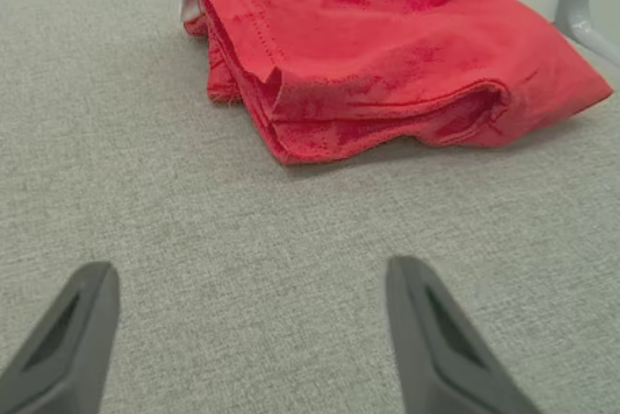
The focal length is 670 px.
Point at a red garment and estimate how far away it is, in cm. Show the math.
Location: (381, 46)
Edges: (209, 54), (555, 30)
Apparent size = sqrt((555 - 209)**2 + (54 - 30)**2) = 347 px
Actual size ~ 14.6 cm
Distance = focal length * actual size / apparent size = 670 * 14.6 / 347 = 28.2 cm
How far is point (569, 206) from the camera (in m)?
0.249
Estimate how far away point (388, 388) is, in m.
0.197
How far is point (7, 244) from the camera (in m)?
0.245
